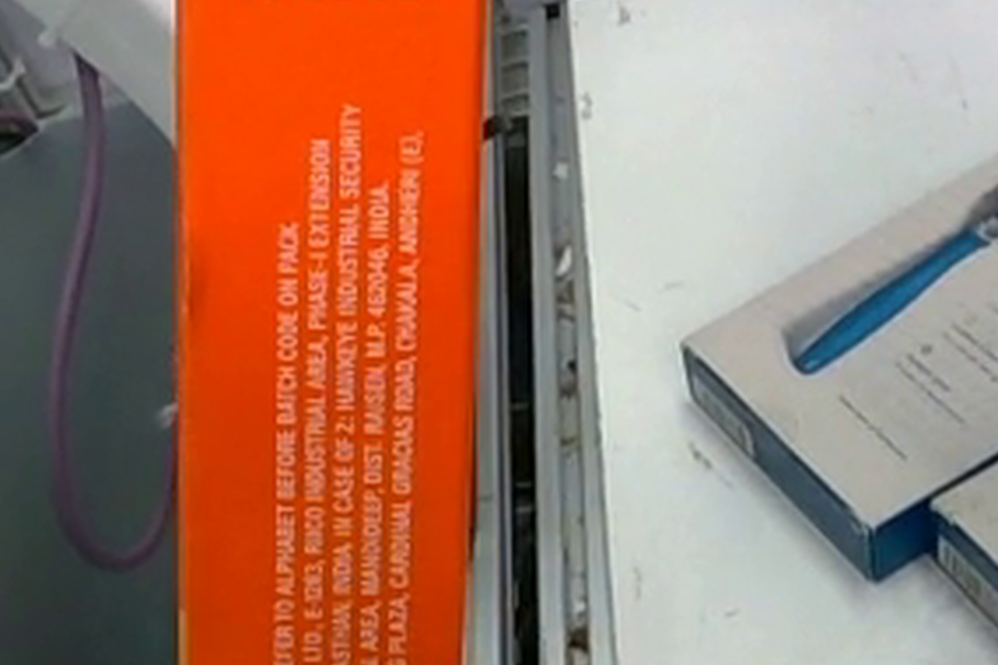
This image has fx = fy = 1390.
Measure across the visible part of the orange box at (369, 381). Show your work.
Real size: about 2.4 cm
Endpoints: (180, 381), (474, 381)
Apparent size = 474 - 180 = 294 px
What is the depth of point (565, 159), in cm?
65.4
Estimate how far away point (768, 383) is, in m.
0.496
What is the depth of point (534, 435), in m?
0.562
